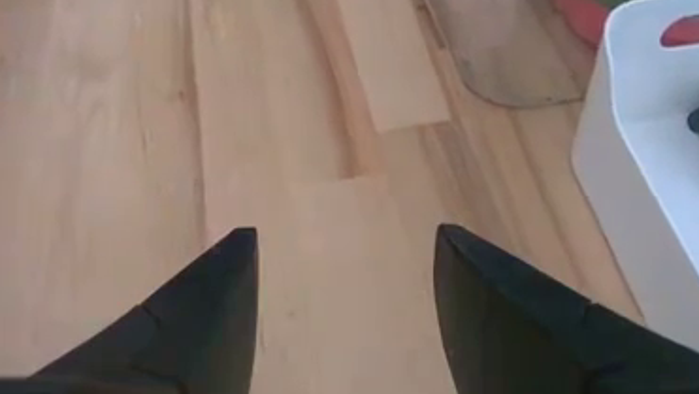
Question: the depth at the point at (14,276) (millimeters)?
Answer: 282 mm.

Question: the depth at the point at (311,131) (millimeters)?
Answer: 325 mm.

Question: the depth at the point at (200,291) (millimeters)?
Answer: 78 mm.

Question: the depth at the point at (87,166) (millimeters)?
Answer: 313 mm.

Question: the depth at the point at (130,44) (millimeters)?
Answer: 361 mm.

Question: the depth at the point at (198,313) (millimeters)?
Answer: 72 mm.

